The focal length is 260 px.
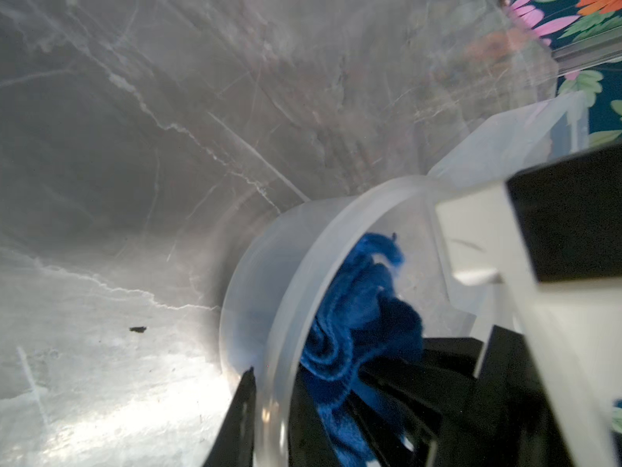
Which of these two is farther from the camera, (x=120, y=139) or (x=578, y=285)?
(x=120, y=139)

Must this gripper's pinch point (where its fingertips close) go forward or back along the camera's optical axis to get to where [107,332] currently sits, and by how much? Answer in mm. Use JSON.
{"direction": "forward", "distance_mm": 24}

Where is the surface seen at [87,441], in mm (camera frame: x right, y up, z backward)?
(-112, -98, -115)

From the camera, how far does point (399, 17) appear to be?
0.761 feet

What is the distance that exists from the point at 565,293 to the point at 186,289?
0.150 metres

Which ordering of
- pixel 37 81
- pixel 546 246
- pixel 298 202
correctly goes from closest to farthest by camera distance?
pixel 546 246
pixel 37 81
pixel 298 202

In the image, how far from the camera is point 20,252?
9.6 centimetres

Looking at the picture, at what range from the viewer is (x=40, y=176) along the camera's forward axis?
0.098 metres

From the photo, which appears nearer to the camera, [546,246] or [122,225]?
[546,246]

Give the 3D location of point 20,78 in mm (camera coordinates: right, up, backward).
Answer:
(-120, 61, -93)

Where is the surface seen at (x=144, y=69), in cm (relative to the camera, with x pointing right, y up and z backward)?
(-8.3, 7.7, -12.0)

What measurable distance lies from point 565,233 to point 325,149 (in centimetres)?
14.8

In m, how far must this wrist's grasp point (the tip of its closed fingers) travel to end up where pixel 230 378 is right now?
0.081

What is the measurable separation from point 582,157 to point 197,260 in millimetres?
149

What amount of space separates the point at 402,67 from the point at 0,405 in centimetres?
32.9

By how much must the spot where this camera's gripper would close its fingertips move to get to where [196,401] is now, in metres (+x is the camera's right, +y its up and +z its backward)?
(-0.056, -0.044, -0.055)

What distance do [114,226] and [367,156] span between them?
0.185m

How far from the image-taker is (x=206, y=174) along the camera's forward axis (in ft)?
0.468

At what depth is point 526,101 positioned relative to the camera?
0.406 meters

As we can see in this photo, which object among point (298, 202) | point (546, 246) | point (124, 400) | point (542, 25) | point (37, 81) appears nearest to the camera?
point (546, 246)

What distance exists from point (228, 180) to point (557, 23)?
53.8cm

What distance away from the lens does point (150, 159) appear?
12.4 centimetres

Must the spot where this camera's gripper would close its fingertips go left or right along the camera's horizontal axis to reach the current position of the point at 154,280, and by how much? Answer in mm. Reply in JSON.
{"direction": "left", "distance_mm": 71}

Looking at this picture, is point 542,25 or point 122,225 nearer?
point 122,225

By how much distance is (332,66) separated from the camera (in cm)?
19.2

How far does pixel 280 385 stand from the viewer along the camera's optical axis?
0.080 meters

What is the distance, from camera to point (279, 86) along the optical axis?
0.548ft
